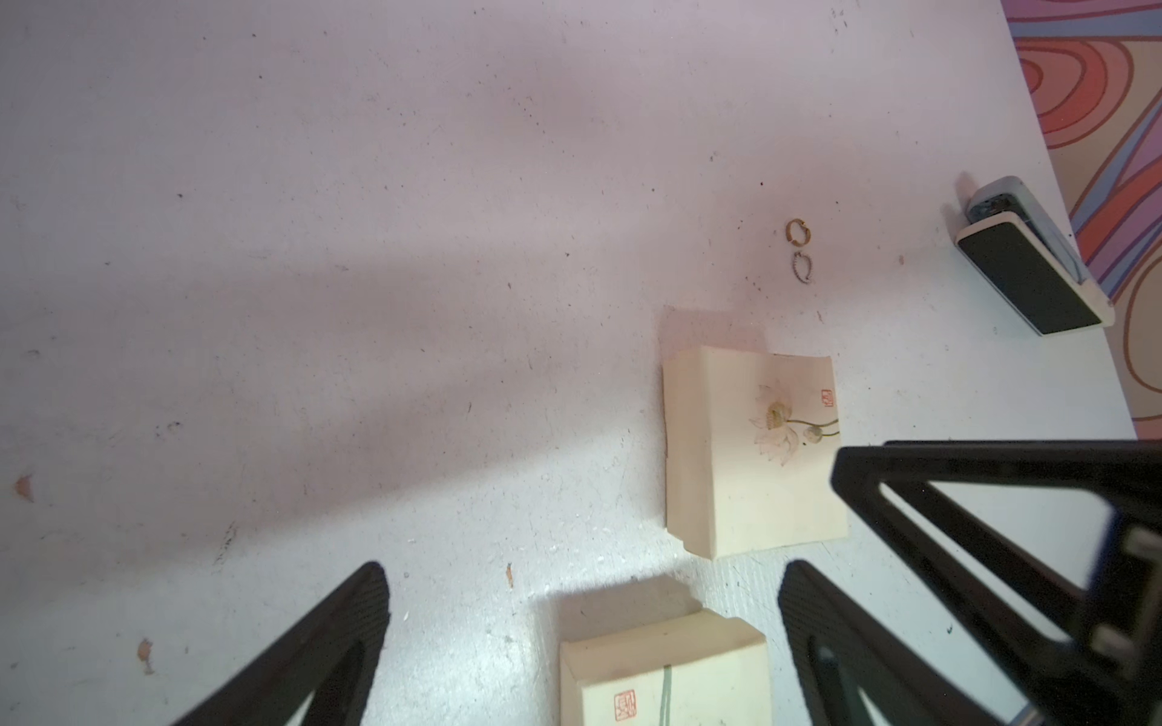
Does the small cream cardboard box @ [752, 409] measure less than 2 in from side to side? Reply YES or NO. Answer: NO
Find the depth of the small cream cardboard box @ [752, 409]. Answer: 19.8 cm
